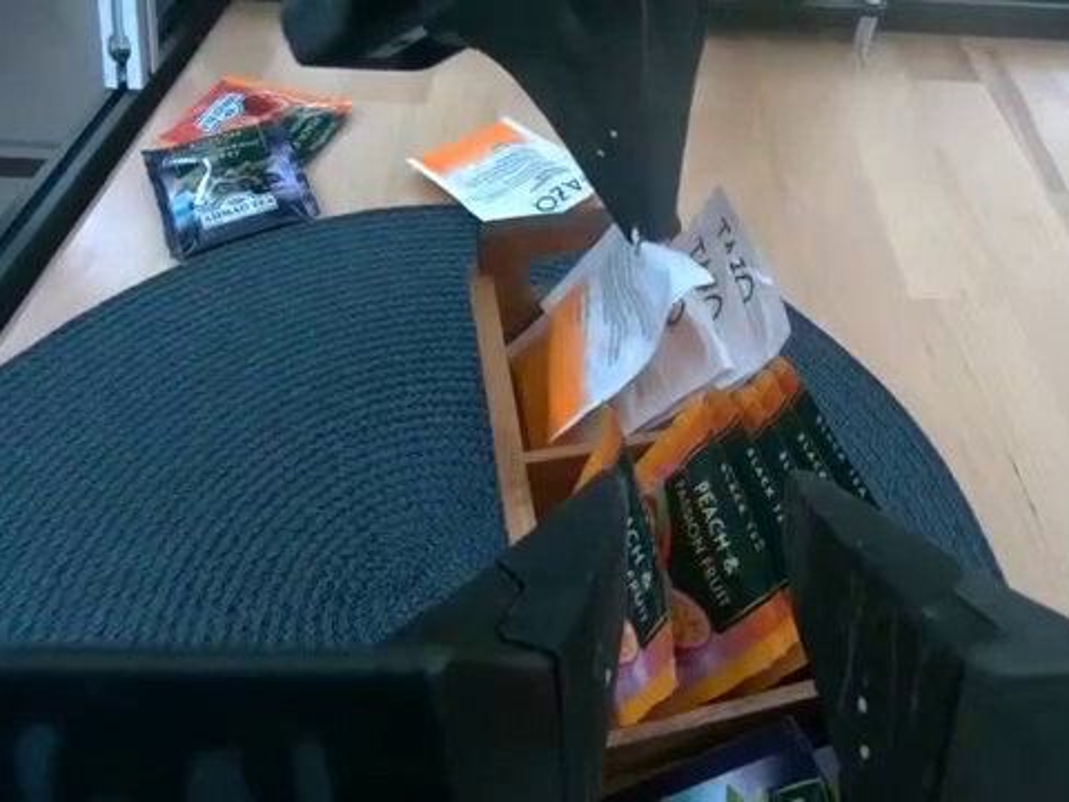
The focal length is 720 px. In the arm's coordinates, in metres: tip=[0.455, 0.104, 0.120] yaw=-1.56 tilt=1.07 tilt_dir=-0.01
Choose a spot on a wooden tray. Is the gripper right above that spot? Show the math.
Wooden tray: pixel (653, 745)
Spot straight below the gripper: (673, 690)
Gap right in the image: about -0.004 m
Gap up in the image: about -0.010 m
Image right, in the arm's axes = (cos(yaw), sin(yaw)) = (cos(-1.56), sin(-1.56)) = (0.011, -1.000)
Image up, in the arm's axes = (-sin(yaw), cos(yaw)) = (1.000, 0.011)
Move = gap right * image right + gap up * image up = -0.004 * (0.011, -1.000) + (-0.010) * (1.000, 0.011) = (-0.010, 0.004) m
Goal = tip + move = (0.455, 0.104) + (-0.010, 0.004) = (0.445, 0.108) m
Distance to move = sqrt((-0.010)^2 + 0.004^2) = 0.011 m
Lined up (within 0.02 m)? 0.011 < 0.02, so yes
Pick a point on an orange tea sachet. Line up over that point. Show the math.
Orange tea sachet: pixel (644, 656)
Spot straight below the gripper: (673, 690)
Gap right in the image: about -0.007 m
Gap up in the image: about 0.007 m
Image right, in the arm's axes = (cos(yaw), sin(yaw)) = (cos(-1.56), sin(-1.56)) = (0.011, -1.000)
Image up, in the arm's axes = (-sin(yaw), cos(yaw)) = (1.000, 0.011)
Move = gap right * image right + gap up * image up = -0.007 * (0.011, -1.000) + 0.007 * (1.000, 0.011) = (0.007, 0.007) m
Goal = tip + move = (0.455, 0.104) + (0.007, 0.007) = (0.462, 0.111) m
Distance to move = sqrt(0.007^2 + 0.007^2) = 0.010 m
Lined up before moving (within 0.02 m)? 0.010 < 0.02, so yes
